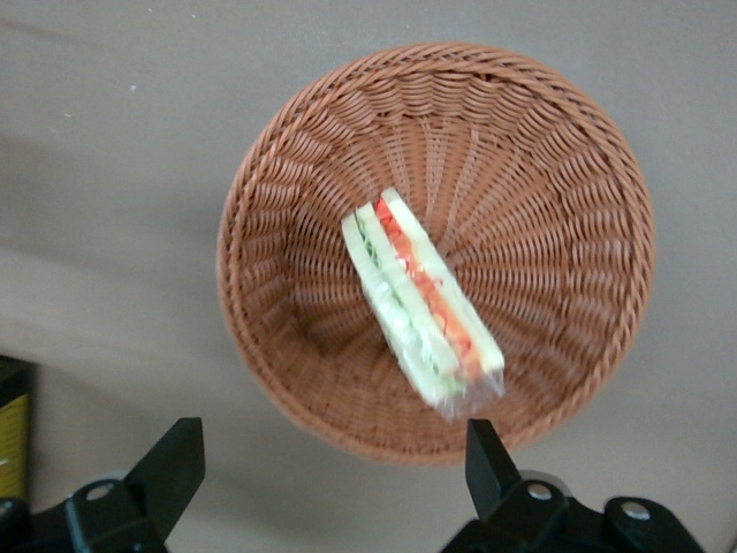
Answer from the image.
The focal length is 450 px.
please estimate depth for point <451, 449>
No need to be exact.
34 cm

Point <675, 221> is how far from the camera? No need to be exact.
34 cm

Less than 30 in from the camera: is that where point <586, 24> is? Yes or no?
Yes

